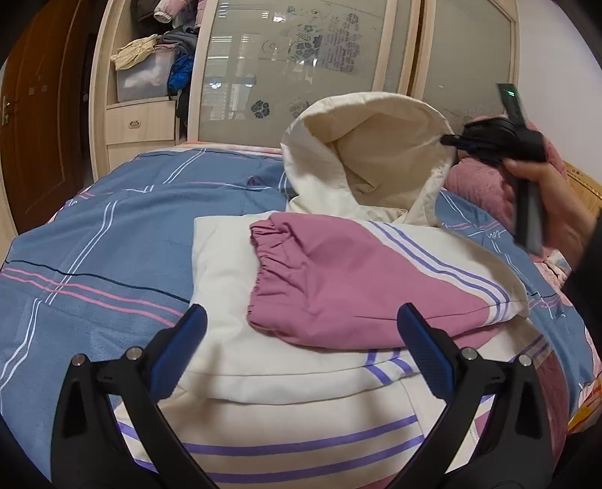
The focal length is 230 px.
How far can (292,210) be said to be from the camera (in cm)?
34.6

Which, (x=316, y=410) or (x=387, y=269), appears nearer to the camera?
(x=316, y=410)

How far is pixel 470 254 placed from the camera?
26.6 centimetres

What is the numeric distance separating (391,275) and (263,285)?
0.411 ft

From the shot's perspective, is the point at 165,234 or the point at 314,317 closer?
the point at 314,317

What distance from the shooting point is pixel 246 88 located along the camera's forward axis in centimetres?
78.2

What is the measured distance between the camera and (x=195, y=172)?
19.90 inches

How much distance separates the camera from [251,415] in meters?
0.119

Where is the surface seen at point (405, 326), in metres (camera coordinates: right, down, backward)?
(0.051, 0.043, -0.100)

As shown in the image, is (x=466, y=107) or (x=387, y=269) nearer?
(x=387, y=269)

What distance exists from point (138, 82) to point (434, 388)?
132.0cm

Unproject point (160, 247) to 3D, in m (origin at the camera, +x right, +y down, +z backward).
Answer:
(-0.181, 0.010, -0.256)

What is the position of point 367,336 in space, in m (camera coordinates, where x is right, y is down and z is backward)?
(0.050, 0.073, -0.158)

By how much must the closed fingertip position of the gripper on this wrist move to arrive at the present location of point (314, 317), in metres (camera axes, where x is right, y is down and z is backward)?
(0.009, 0.021, -0.029)

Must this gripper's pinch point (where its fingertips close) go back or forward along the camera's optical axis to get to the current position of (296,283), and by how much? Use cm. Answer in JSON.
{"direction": "forward", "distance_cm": 4.5}

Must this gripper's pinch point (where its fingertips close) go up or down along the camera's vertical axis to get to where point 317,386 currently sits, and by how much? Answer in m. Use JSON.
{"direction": "down", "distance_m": 0.068}

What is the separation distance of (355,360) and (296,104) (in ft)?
3.151

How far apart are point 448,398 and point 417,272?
0.195 metres

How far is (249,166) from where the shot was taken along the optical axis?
57.3 centimetres

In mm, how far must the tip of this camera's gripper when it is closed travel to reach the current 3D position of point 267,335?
48

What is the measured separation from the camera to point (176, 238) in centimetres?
27.6

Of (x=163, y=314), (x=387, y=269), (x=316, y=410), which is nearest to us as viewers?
(x=316, y=410)

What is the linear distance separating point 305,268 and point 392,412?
14.5cm

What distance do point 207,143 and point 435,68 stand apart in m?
1.159

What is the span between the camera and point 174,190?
358 mm

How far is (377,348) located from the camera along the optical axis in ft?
0.535

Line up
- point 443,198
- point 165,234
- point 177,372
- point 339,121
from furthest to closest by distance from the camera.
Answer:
point 443,198 > point 339,121 > point 165,234 > point 177,372
